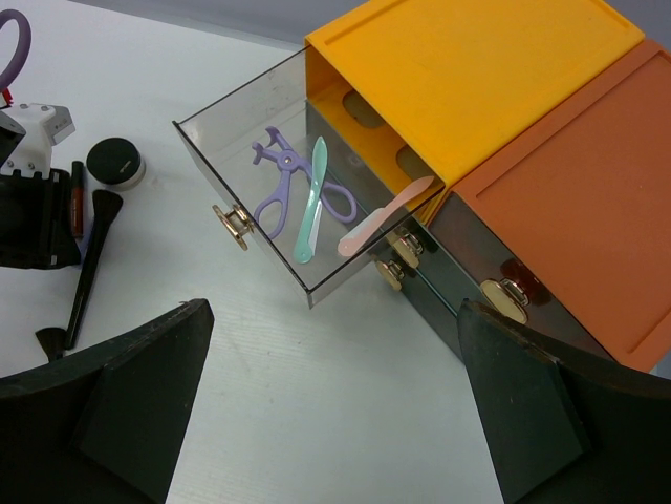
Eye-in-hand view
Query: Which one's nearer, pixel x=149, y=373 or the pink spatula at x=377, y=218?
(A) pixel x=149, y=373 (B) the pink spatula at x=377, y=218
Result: (A) pixel x=149, y=373
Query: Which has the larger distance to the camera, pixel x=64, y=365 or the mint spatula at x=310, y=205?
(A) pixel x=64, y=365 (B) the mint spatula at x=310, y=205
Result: (B) the mint spatula at x=310, y=205
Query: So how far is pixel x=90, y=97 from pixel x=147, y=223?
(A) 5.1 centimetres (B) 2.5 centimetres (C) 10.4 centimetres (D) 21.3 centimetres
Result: (D) 21.3 centimetres
